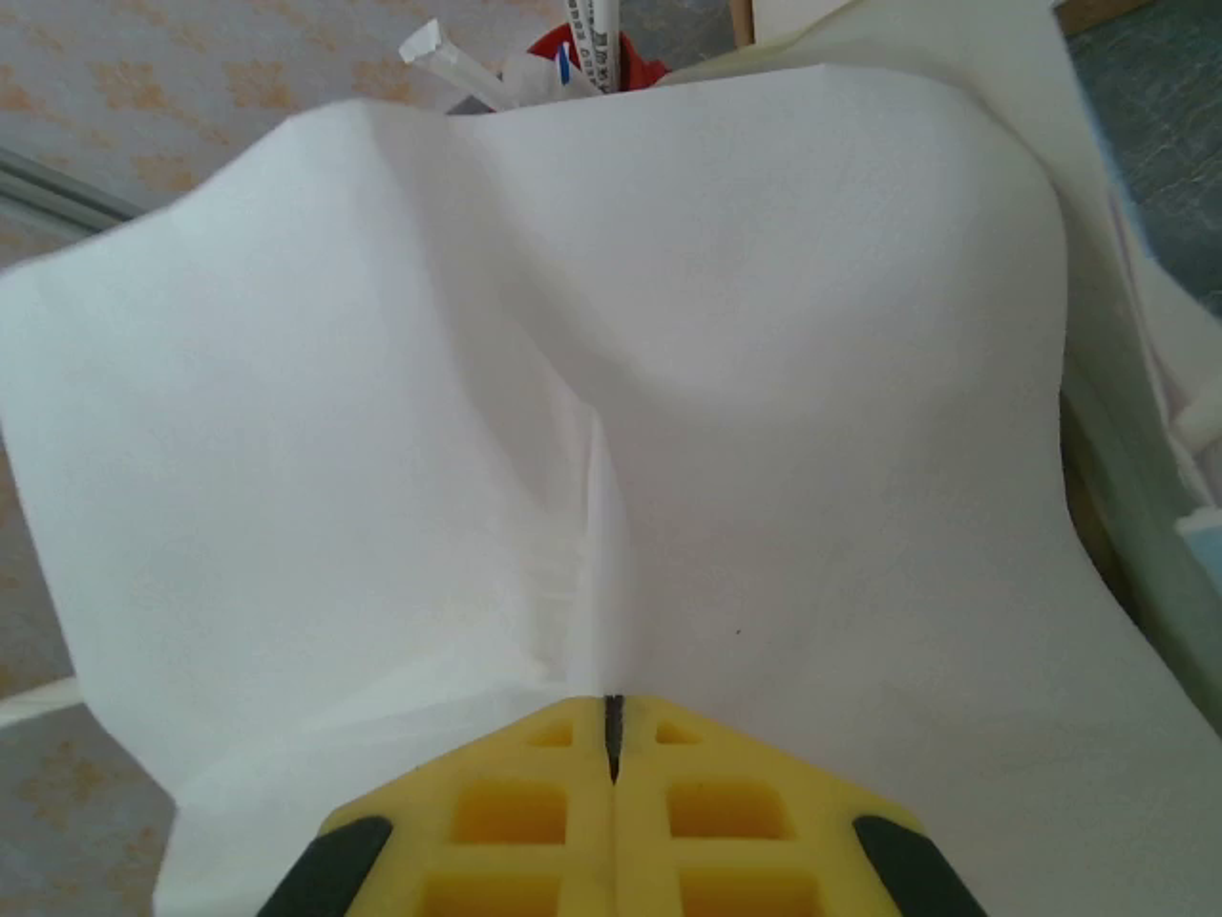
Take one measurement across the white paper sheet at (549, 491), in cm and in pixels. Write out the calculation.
Actual span ≈ 17.7 cm
Endpoints: (21, 491), (1060, 491)
Span in the image = 1060 − 21 = 1039 px
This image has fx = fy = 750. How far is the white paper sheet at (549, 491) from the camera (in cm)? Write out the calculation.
Depth = focal length × actual span / span in the image = 750 × 17.7 / 1039 = 12.8 cm
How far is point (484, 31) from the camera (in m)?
0.564
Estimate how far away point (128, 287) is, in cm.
12.2
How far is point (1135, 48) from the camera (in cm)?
32.1
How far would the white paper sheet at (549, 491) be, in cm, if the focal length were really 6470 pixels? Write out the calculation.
Depth = focal length × actual span / span in the image = 6470 × 17.7 / 1039 = 110.2 cm
